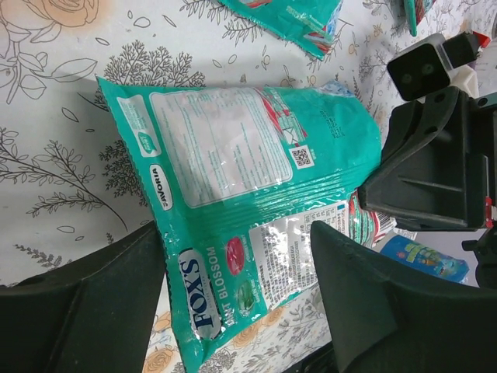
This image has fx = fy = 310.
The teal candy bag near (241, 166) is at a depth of 14.2 cm.
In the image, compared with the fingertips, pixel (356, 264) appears lower.
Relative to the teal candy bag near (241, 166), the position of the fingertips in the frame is lower.
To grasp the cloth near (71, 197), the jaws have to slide left.
